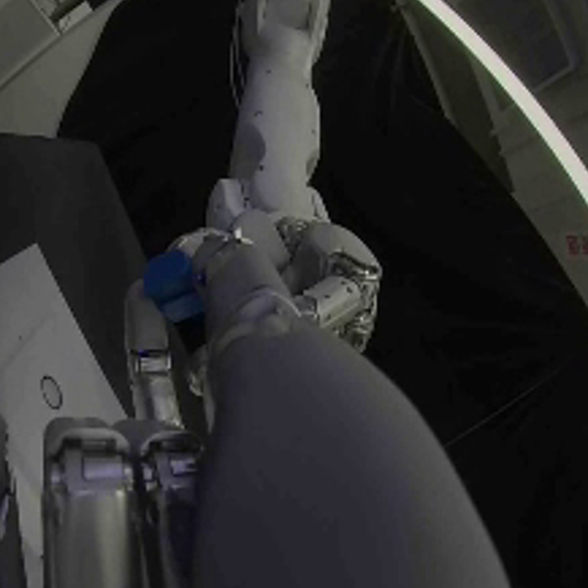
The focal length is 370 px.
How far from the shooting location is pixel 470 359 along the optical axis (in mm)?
980

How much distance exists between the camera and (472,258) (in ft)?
3.533

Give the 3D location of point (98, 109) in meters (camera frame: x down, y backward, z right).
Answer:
(-0.534, -1.095, -0.635)

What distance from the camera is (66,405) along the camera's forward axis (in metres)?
0.230

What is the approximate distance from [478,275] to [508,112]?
67.08 inches

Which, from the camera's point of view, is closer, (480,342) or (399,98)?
(480,342)

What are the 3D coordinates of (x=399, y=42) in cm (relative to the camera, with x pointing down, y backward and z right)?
(-77.0, -129.3, 41.8)

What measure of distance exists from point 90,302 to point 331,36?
1.195m

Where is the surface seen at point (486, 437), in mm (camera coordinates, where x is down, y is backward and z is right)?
(284, -895, 529)

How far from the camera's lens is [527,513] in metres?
0.811

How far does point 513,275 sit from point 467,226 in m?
0.187

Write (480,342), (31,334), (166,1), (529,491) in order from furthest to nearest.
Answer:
1. (166,1)
2. (480,342)
3. (529,491)
4. (31,334)

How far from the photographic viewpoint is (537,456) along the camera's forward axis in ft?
2.829

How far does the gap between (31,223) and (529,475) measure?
113.1 centimetres

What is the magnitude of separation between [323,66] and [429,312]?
2.384 feet

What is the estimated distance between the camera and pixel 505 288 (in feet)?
3.449

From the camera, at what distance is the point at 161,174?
105.5 cm

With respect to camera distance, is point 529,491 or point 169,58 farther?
point 169,58

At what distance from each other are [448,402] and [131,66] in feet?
4.335

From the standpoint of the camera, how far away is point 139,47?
45.46 inches

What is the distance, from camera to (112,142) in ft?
3.510

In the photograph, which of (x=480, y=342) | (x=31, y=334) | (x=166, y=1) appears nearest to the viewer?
(x=31, y=334)
